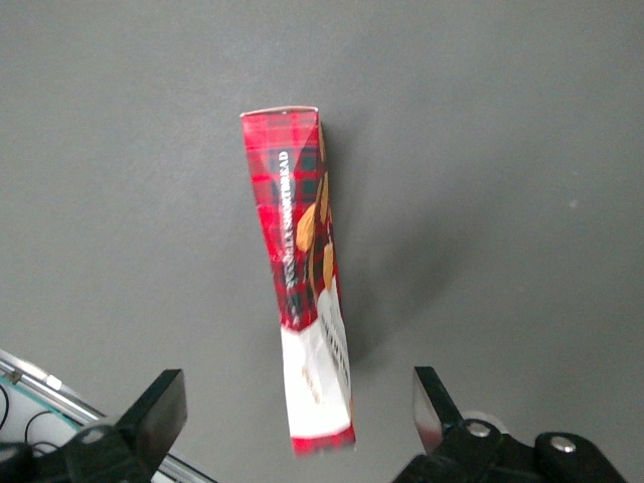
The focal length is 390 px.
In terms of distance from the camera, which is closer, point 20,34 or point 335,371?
point 335,371

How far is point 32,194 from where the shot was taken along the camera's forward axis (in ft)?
1.001

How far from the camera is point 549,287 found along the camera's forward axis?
337 millimetres

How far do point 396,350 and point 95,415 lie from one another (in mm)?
271

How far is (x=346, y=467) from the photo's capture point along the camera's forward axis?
366 millimetres

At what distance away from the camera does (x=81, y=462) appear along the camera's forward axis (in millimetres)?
92

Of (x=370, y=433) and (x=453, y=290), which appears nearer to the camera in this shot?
(x=453, y=290)

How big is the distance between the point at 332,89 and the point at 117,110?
0.541 feet

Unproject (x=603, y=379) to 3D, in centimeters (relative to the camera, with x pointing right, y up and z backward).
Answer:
(25.6, -12.3, -35.7)

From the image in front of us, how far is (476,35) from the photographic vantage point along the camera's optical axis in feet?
0.963

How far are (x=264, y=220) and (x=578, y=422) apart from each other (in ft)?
1.189

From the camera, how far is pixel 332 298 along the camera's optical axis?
0.893ft

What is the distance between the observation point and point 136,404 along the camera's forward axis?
0.394 ft

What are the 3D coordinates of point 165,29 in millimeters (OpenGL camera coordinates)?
(-117, 160, -286)

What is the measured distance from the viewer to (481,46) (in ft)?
0.969

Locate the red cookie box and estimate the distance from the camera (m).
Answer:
[301,273], 0.207 m

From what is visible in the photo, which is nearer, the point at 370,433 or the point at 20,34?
the point at 20,34

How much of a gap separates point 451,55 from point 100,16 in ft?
0.857
